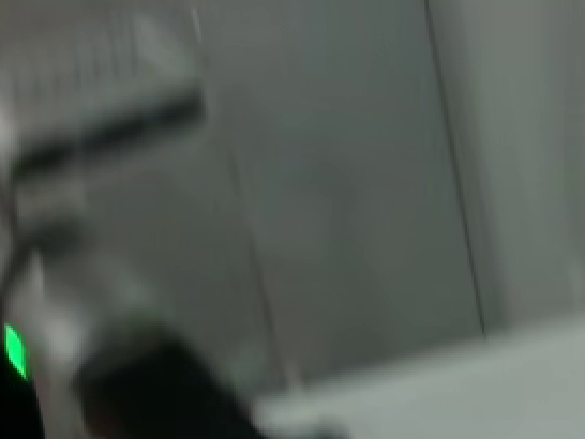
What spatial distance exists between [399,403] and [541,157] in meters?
1.003

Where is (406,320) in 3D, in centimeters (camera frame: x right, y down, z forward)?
(19.1, 17.0, 218.9)

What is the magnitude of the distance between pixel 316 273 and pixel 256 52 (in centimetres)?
37.1

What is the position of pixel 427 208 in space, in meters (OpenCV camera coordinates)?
(0.222, -0.019, 2.138)

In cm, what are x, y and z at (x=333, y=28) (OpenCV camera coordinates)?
(6.4, -29.4, 204.0)

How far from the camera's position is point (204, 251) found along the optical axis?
2093mm

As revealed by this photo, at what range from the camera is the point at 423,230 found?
2.148 m

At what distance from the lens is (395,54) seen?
6.772 ft

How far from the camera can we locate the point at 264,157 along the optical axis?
6.791 ft

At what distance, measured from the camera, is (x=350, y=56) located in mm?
2055

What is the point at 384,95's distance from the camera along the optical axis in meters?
2.078

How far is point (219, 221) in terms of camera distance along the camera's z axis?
2.085m

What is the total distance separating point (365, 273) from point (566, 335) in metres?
1.370

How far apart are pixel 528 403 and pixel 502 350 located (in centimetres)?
7.3

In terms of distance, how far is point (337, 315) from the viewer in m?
2.168

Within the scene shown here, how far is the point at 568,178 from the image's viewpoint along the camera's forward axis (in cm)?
161.2
